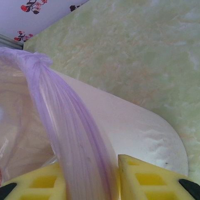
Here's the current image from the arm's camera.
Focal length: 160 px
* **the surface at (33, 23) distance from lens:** 26.3 in.
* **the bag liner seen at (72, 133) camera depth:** 3.1 in.
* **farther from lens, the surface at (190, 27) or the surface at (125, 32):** The surface at (125, 32).
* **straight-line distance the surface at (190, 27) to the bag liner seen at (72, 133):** 13.9 in.
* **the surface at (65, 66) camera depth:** 21.7 in.
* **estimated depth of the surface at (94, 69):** 18.5 in.
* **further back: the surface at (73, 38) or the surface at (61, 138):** The surface at (73, 38).
